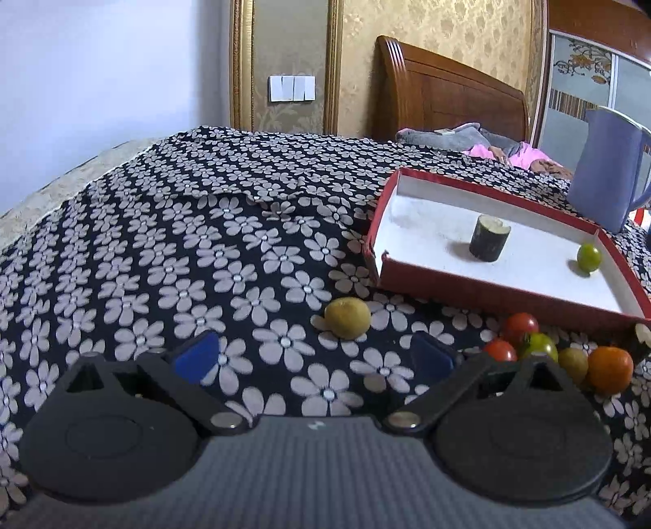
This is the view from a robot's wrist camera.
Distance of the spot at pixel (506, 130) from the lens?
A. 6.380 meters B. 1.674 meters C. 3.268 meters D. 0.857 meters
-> B
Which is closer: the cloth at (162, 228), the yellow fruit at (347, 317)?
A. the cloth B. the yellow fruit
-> B
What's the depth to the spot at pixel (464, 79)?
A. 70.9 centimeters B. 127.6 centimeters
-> B
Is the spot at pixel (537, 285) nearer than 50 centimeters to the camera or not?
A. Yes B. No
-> A
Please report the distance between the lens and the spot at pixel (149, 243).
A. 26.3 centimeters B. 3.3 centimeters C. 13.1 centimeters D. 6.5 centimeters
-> A
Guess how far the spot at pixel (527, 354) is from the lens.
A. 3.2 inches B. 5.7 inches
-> B
